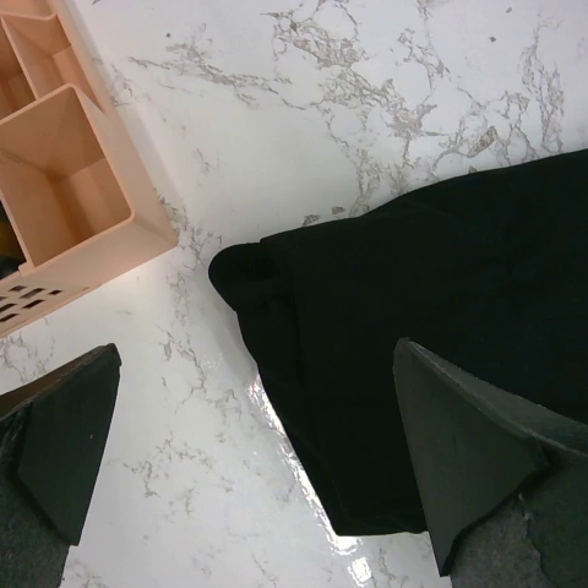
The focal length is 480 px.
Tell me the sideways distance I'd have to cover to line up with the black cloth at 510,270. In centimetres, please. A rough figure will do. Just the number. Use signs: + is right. 15
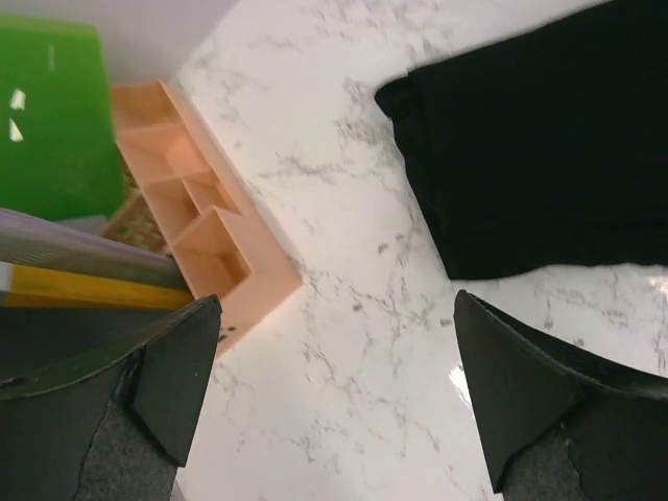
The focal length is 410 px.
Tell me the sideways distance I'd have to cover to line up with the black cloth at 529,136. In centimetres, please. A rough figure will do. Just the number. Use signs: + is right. 16
